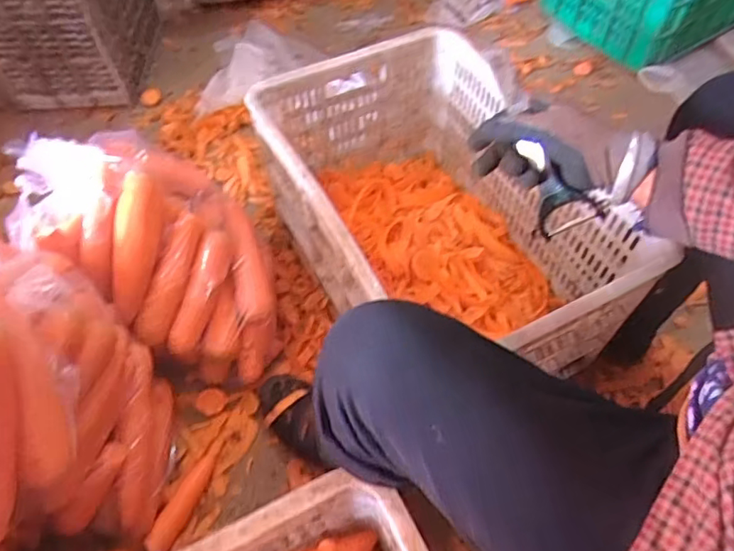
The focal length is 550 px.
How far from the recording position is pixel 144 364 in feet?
2.242

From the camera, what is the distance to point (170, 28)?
1.335 m

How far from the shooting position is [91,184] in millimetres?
720

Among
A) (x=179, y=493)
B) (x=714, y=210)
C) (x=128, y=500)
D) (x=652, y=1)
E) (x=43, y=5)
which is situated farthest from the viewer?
(x=652, y=1)

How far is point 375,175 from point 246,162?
0.269m

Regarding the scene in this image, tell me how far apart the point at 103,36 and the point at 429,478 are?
111.6 cm

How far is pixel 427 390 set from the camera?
1.168 feet

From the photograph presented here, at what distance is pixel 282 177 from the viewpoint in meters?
0.834

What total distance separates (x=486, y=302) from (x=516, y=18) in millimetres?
886

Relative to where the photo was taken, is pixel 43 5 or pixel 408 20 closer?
pixel 43 5

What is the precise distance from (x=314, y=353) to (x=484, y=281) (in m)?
0.283

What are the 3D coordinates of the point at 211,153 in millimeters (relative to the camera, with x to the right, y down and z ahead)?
(-310, -244, 1096)

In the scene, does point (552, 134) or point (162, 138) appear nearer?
point (552, 134)

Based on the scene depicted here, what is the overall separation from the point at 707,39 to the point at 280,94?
1.041 meters

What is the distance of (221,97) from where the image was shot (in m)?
1.140

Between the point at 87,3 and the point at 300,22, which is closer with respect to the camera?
the point at 87,3

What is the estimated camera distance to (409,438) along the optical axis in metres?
0.362

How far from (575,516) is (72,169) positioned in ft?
2.297

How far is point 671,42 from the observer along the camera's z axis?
1178 mm

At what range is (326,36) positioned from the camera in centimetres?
134.3

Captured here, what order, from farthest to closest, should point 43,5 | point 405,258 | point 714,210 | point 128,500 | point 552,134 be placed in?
point 43,5
point 405,258
point 128,500
point 552,134
point 714,210

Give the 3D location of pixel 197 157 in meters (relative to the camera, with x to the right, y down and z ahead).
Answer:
(-0.338, -0.236, 1.097)

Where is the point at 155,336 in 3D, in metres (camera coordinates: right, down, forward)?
(-0.278, 0.081, 0.720)
